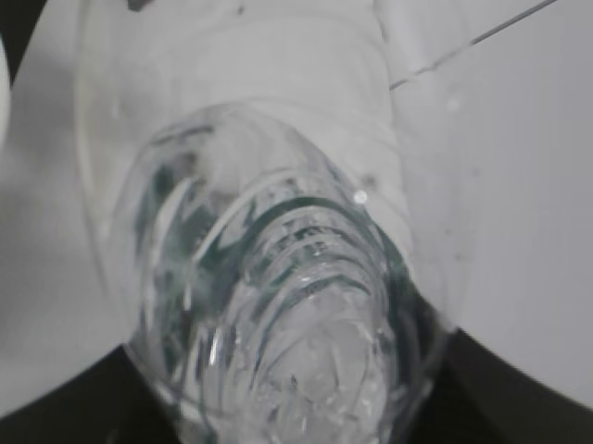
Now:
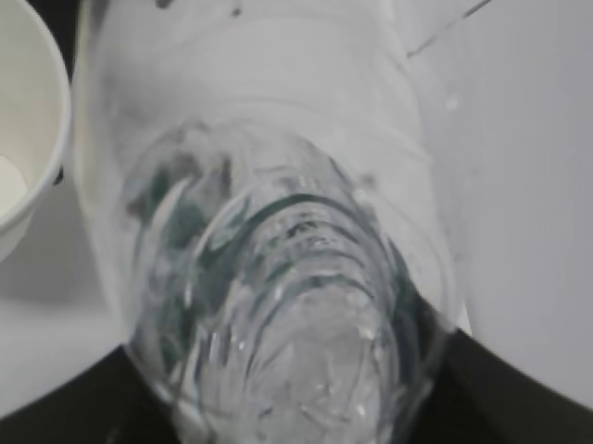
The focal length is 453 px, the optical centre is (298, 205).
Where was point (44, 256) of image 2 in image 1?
out of view
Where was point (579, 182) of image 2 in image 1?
[551, 223]
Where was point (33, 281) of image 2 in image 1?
out of view
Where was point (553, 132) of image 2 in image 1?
[528, 171]
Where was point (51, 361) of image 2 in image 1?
out of view
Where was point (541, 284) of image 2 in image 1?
[507, 324]
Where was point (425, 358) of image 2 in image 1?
on the gripper
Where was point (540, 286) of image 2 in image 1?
[506, 326]
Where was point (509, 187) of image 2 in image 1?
[481, 223]
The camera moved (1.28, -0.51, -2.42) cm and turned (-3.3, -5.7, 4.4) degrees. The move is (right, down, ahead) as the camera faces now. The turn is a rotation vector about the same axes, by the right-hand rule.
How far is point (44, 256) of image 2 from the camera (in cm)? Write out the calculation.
Same point in image 1: out of view, so can't triangulate
Depth: about 23.7 cm
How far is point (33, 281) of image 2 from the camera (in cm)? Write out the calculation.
Same point in image 1: out of view, so can't triangulate
Depth: about 23.0 cm
